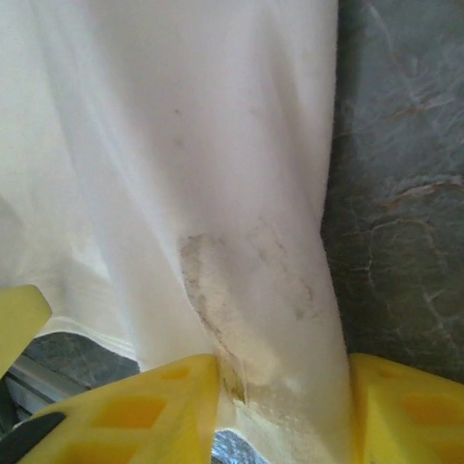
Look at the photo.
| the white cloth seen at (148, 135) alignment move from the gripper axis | left 32 millimetres, then up 53 millimetres |
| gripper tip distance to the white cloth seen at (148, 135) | 66 millimetres |
